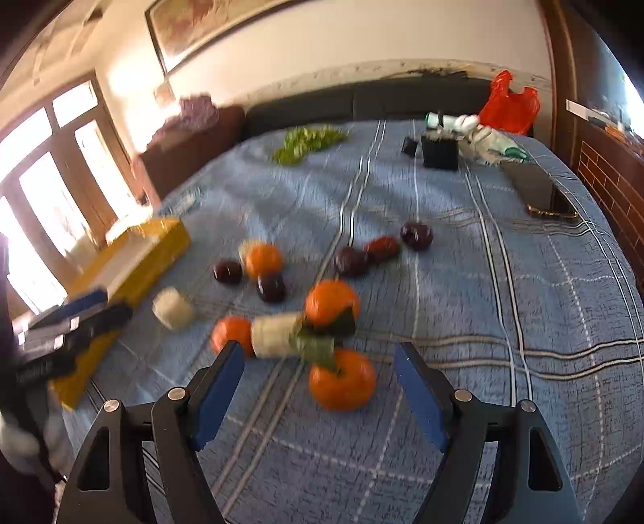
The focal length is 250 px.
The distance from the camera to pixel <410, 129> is 44 cm.
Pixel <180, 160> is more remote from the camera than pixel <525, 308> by 109 cm.
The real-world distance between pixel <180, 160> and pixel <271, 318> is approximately 153 cm.
